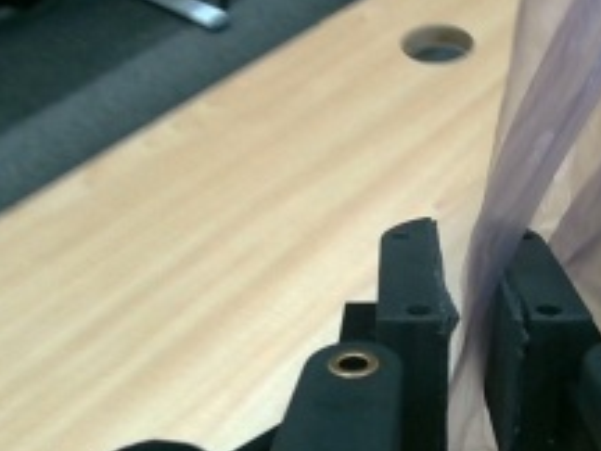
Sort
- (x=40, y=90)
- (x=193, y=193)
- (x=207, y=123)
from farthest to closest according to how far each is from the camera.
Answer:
1. (x=40, y=90)
2. (x=207, y=123)
3. (x=193, y=193)

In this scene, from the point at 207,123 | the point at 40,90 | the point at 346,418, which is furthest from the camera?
the point at 40,90

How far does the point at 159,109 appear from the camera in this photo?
1567 millimetres

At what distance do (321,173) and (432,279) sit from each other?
25.7cm

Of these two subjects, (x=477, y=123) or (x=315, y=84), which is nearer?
(x=477, y=123)

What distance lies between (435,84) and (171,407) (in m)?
0.249

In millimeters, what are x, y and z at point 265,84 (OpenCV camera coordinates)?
(-20, -91, 411)

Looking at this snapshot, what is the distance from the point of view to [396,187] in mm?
325

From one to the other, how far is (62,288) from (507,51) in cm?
30.3

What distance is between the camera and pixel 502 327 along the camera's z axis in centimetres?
8.4

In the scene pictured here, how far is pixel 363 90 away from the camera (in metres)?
0.391

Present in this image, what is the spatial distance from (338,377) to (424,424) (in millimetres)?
18

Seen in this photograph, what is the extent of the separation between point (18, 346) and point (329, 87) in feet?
0.750

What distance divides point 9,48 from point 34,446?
5.994 feet

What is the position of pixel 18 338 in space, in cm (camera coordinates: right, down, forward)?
(-12.7, 5.2, 29.9)

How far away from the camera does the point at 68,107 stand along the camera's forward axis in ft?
5.331

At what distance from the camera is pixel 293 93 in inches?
15.76

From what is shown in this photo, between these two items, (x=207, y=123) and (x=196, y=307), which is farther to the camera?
(x=207, y=123)

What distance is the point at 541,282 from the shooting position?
0.276ft

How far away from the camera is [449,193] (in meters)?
0.315

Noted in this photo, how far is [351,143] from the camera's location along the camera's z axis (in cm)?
35.7

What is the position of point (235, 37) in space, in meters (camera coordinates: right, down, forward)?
(-0.168, -0.514, 1.750)
